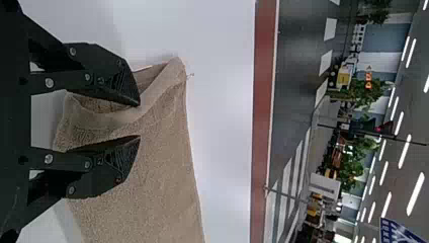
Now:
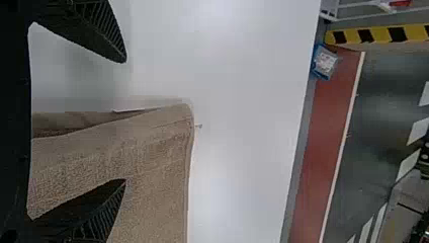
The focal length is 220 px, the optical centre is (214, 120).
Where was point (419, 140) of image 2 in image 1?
[326, 70]
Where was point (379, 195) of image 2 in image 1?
[304, 122]
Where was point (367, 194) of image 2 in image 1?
[296, 122]
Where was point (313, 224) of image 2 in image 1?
[260, 154]
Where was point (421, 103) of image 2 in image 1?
[325, 38]
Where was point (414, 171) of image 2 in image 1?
[325, 97]
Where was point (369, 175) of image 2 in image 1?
[296, 105]
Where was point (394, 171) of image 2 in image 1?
[312, 99]
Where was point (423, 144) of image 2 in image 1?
[329, 73]
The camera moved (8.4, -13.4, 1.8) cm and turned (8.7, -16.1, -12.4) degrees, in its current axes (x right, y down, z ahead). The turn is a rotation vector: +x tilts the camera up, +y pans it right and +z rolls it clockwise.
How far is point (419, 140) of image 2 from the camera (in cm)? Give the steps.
Same point in image 1: (326, 70)
Lens distortion: small
Corrected for the turn = (326, 70) rotated by (-8.7, 16.1, 12.4) degrees = (423, 135)
Disparity in y = 135 − 140 = -5 px, too small to triangulate
Depth ≈ 588.0 cm
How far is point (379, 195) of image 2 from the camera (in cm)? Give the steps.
Same point in image 1: (304, 122)
Lens distortion: small
Corrected for the turn = (304, 122) rotated by (-8.7, 16.1, 12.4) degrees = (384, 190)
Disparity in x = 384 − 379 = 5 px, too small to triangulate
Depth ≈ 459.0 cm
